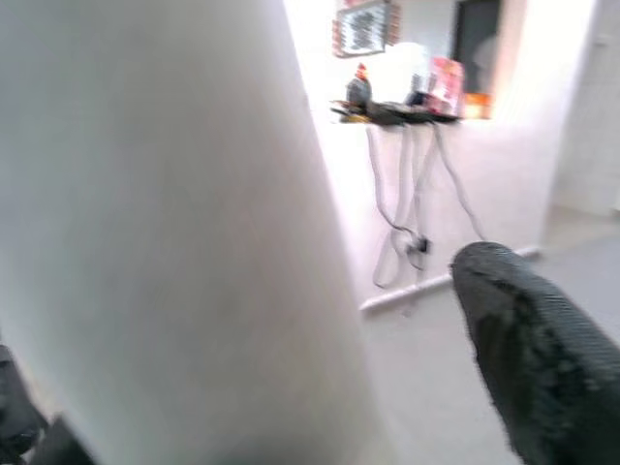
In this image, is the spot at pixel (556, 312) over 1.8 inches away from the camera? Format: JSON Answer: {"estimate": true}
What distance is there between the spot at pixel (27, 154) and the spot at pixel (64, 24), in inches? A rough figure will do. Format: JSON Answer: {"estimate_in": 1}
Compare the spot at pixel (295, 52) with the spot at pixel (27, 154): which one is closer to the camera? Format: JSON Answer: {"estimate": "spot at pixel (27, 154)"}
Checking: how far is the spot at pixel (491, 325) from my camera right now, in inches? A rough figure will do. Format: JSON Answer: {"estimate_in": 3}
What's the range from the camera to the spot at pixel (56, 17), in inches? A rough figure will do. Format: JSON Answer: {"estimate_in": 3}
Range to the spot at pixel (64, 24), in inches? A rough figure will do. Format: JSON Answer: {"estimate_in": 3}
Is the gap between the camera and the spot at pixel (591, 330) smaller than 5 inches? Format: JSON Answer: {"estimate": true}
